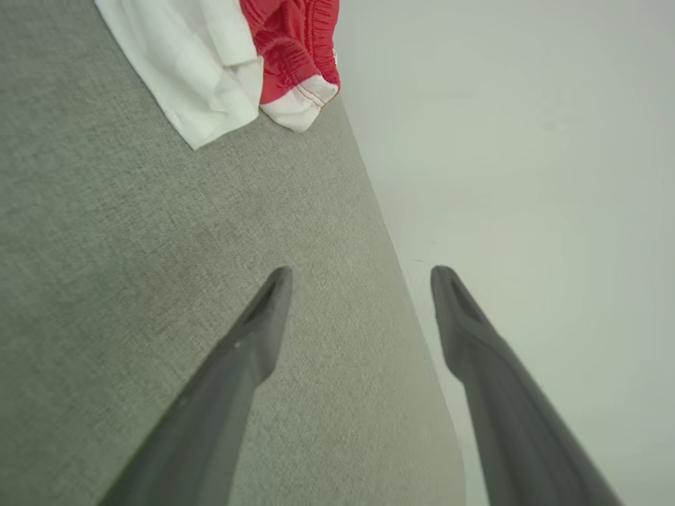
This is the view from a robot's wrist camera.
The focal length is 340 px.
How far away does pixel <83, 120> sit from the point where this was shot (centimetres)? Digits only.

12.3

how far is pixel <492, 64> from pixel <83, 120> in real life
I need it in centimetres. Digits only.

52.3

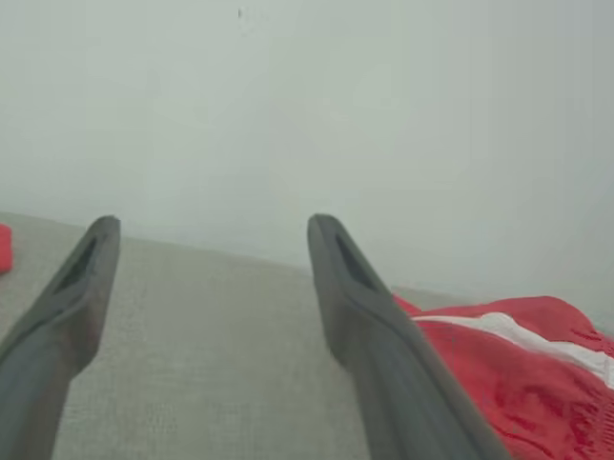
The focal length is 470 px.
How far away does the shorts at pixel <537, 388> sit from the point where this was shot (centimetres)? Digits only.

30.6

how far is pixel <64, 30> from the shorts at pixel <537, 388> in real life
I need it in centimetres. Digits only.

56.3

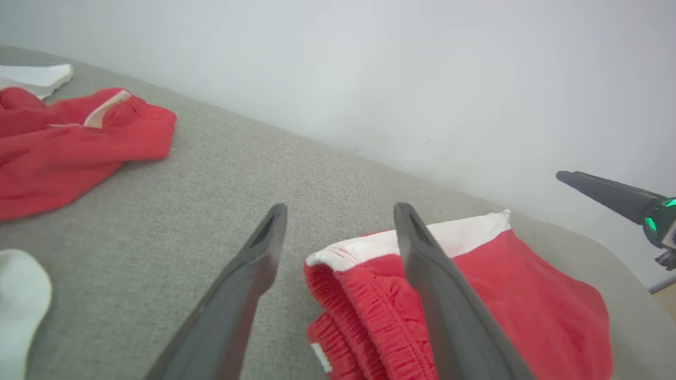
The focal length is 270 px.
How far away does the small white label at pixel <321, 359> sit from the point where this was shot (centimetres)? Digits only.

13.5

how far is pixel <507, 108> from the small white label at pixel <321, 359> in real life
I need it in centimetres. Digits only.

51.6

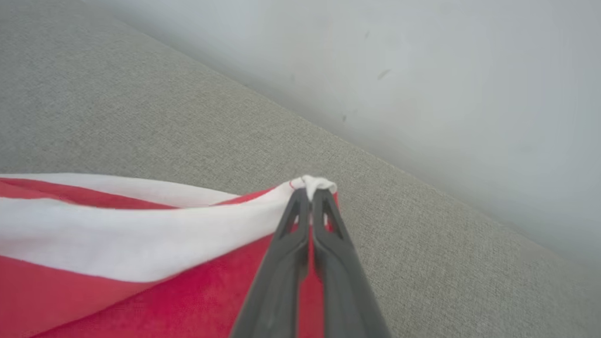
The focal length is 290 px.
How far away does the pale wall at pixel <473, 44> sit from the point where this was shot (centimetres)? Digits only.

26.8

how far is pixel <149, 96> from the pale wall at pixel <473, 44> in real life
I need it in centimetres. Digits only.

30.8

